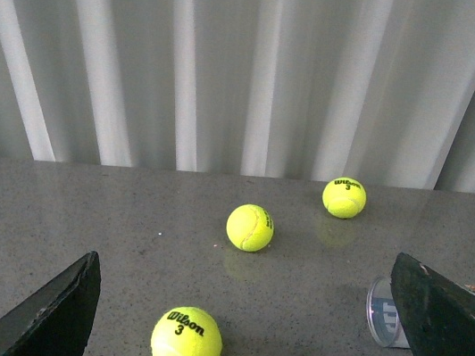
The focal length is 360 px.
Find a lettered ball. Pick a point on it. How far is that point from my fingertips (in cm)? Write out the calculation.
Where the fingertips would meet: pixel (241, 267), depth ≈ 10.2 cm
Lettered ball: pixel (345, 196), depth ≈ 57.0 cm
Forward = object depth − fingertip depth = 57.0 − 10.2 = 46.8 cm
Right of the fingertips ≈ 20.7 cm
Down from the fingertips ≈ -1.5 cm
Distance = √(forward² + right² + down²) = √(46.8² + 20.7² + (-1.5)²) = 51.2 cm
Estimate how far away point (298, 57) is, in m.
0.591
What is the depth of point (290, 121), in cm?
65.4
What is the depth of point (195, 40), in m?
0.571
